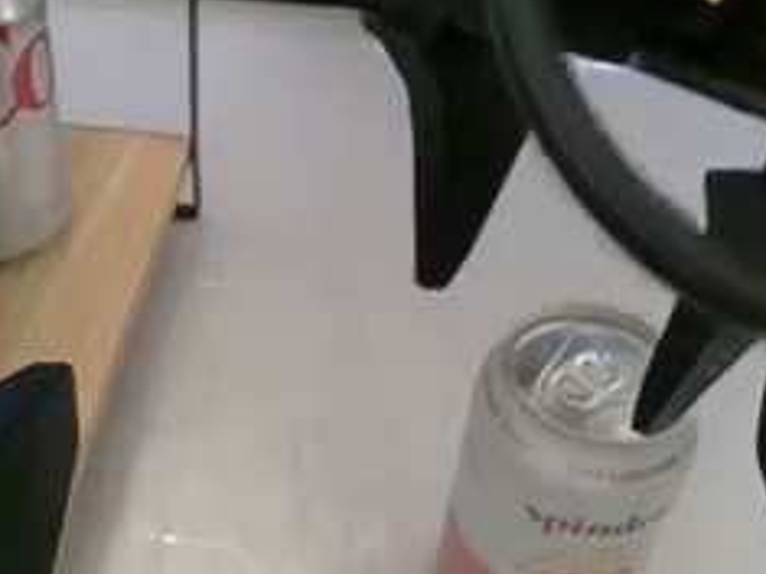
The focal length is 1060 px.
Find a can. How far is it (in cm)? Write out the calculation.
Pixel: (555, 510)
Edge pixels: (454, 472), (664, 517)
Size in the image = √((664 − 454)² + (517 − 472)²) = 215 px
Real size ≈ 6.2 cm
Depth = focal length × real size / size in the image = 1060 × 6.2 / 215 = 30.6 cm
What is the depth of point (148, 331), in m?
0.479
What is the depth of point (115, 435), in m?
0.432
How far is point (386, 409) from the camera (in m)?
0.449
